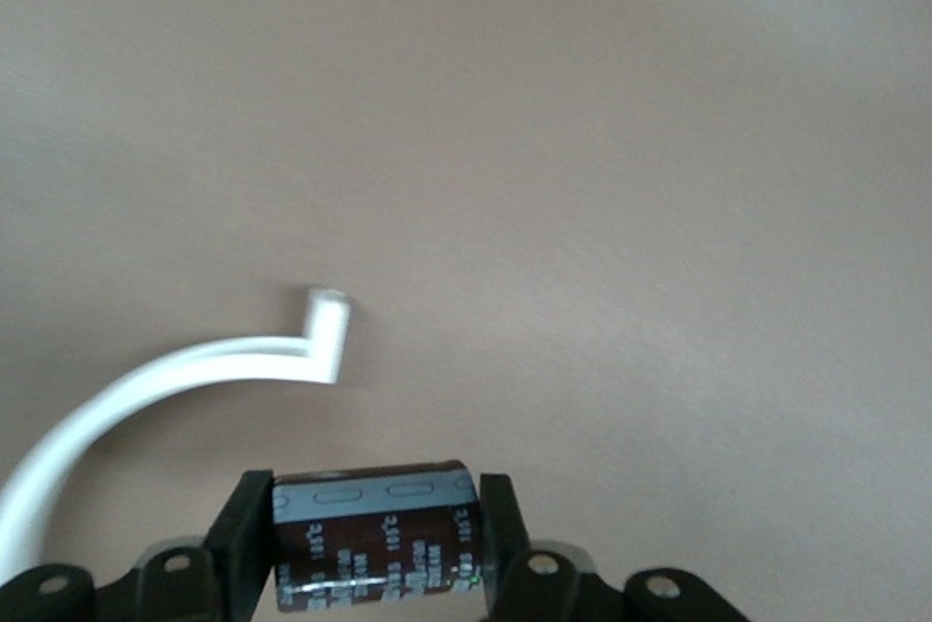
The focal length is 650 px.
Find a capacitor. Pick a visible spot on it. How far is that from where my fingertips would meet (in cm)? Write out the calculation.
Where the fingertips would meet: pixel (375, 531), depth ≈ 16.4 cm
Capacitor: pixel (378, 535), depth ≈ 14.1 cm
Ahead = object depth − fingertip depth = 14.1 − 16.4 = -2.3 cm
Right of the fingertips ≈ 0.2 cm
Down from the fingertips ≈ -0.8 cm
Straight-line distance = √(ahead² + right² + down²) = √((-2.3)² + 0.2² + (-0.8)²) = 2.4 cm
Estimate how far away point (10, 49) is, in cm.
19.9
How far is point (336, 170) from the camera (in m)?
0.219
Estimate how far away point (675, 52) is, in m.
0.243
